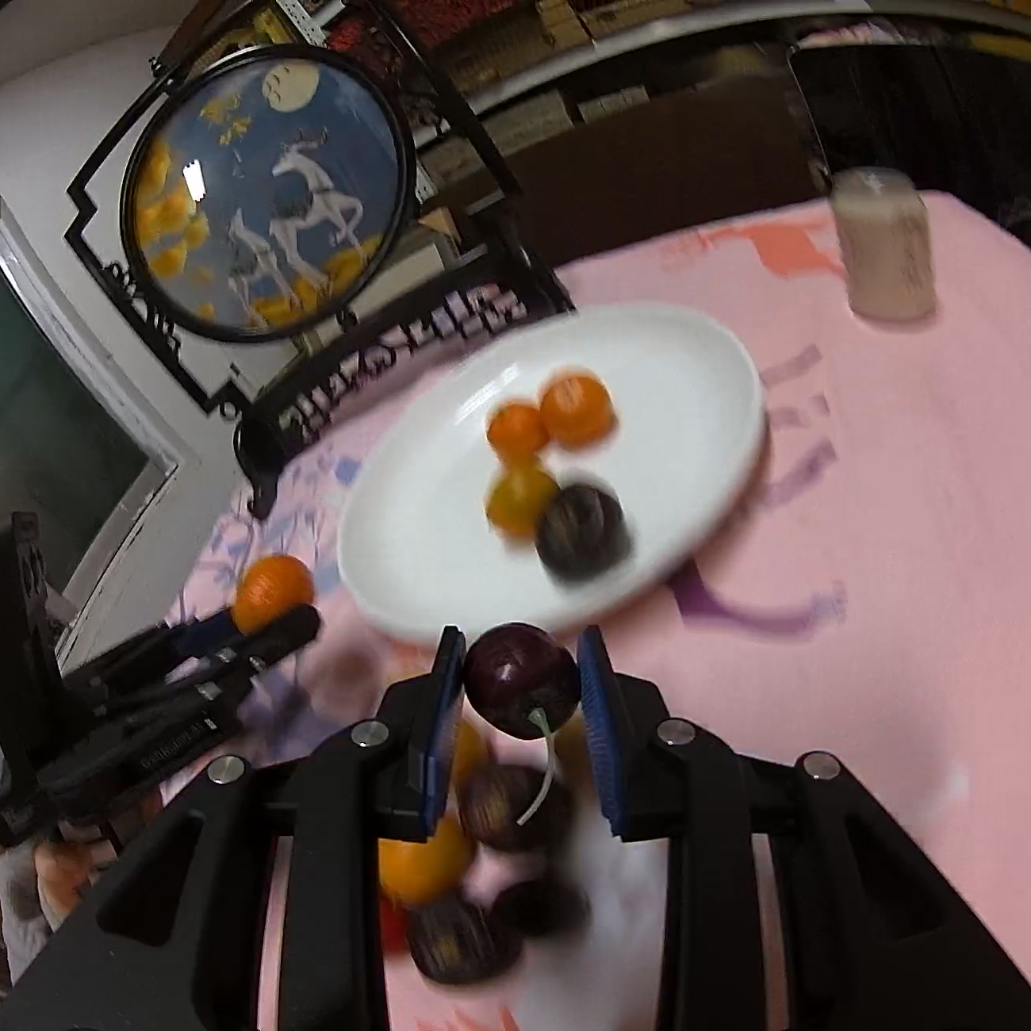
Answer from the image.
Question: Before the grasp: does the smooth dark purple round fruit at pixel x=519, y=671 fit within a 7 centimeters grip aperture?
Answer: yes

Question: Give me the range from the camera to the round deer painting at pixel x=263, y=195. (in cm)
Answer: 32.3

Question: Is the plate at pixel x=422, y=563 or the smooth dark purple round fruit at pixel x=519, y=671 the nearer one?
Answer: smooth dark purple round fruit

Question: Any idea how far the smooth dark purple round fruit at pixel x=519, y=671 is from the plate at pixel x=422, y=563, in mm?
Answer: 171

